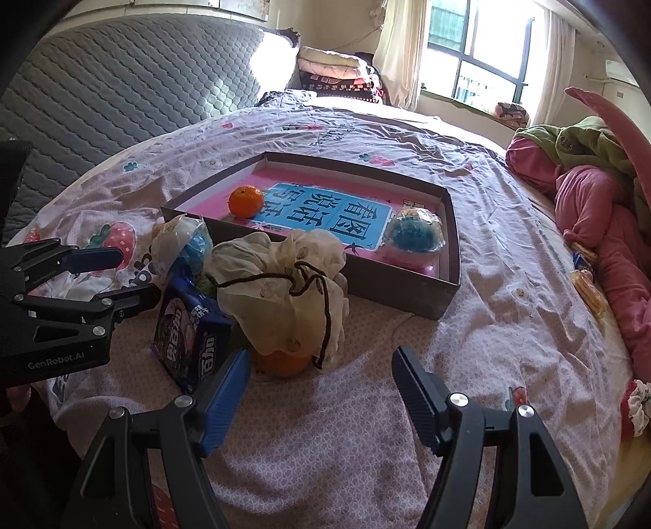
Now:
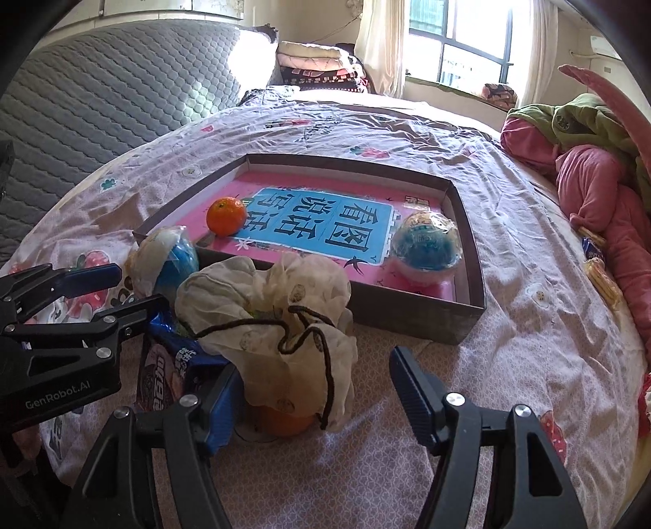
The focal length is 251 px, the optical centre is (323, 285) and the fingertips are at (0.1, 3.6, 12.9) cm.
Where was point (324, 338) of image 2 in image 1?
[324, 282]
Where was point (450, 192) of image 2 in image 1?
[444, 198]
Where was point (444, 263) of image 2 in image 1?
[426, 248]
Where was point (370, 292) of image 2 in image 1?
[362, 265]
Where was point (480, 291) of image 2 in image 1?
[457, 273]
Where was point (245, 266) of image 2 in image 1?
[263, 240]
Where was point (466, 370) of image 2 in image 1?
[442, 339]
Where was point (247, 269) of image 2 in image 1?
[263, 243]
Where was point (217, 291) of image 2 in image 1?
[240, 256]
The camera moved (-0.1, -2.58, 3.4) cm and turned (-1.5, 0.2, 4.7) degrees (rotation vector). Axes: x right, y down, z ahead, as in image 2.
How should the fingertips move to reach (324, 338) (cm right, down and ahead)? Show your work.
In image 1: (324, 282)
Lens distortion: small
With the camera's turn undone = (324, 282) rotated by (1.5, -0.2, -4.7) degrees = (323, 275)
Disparity in y = 275 − 338 = -63 px
Pixels from centre = 275 − 285 = -10 px
Depth = (focal length × move down − pixels from centre × move ahead) ÷ disparity = (251 × (-2.58) − (-10) × 3.4) ÷ (-63) = (-647.58 − (-34)) ÷ (-63) = -613.58 ÷ (-63) = 9.7 cm
Right of the camera = (x − centre x) × depth ÷ focal length = (324 − 323) × 9.7 ÷ 251 = 0.0 cm
Down from the camera = (y − centre y) × depth ÷ focal length = (338 − 285) × 9.7 ÷ 251 = 2.0 cm
From the fingertips = (right, down, depth) − fingertips = (0.0, 2.0, 9.7) − (0.1, 3.6, 12.9) = (-0.1, -1.6, -3.2) cm
Between the fingers? no
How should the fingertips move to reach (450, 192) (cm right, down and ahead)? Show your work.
In image 1: (444, 198)
Lens distortion: too large to triangulate
Depth by eye ≈ 27.0 cm
Right of the camera ≈ 16.0 cm
Down from the camera ≈ -11.7 cm
From the fingertips = (right, down, depth) − fingertips = (16.0, -11.7, 27.0) − (0.1, 3.6, 12.9) = (15.9, -15.3, 14.1) cm
Between the fingers? no
